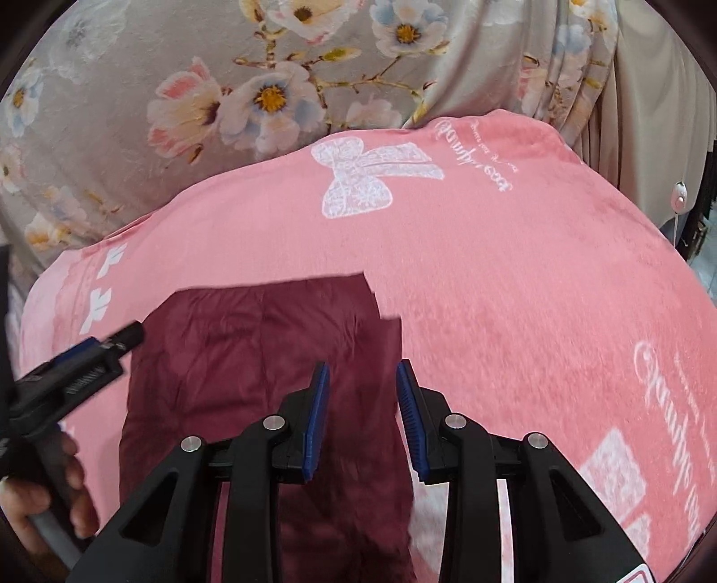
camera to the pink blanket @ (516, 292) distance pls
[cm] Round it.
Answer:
Approximately 26 centimetres.
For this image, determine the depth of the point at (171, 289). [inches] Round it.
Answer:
Approximately 14 inches.
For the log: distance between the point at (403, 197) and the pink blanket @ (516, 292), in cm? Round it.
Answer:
Approximately 21 centimetres.
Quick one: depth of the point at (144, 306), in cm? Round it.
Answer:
Approximately 35 centimetres.
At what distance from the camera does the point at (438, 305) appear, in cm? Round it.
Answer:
Approximately 26 centimetres.
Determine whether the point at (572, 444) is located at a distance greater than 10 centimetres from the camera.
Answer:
Yep.
